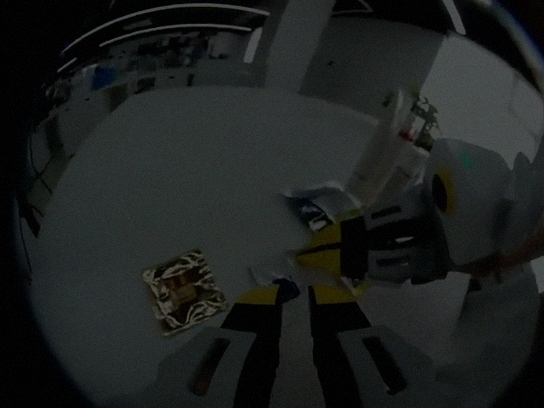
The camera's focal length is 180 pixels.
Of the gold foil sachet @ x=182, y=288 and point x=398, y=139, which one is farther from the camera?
point x=398, y=139

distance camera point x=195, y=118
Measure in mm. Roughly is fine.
349 millimeters

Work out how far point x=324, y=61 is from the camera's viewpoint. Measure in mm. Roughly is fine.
2301 millimeters

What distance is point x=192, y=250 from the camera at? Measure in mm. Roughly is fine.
148 millimeters

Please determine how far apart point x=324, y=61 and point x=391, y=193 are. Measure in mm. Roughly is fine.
3282 millimeters

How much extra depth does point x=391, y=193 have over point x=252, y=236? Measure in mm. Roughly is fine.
60 millimeters

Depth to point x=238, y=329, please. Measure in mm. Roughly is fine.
63 millimeters

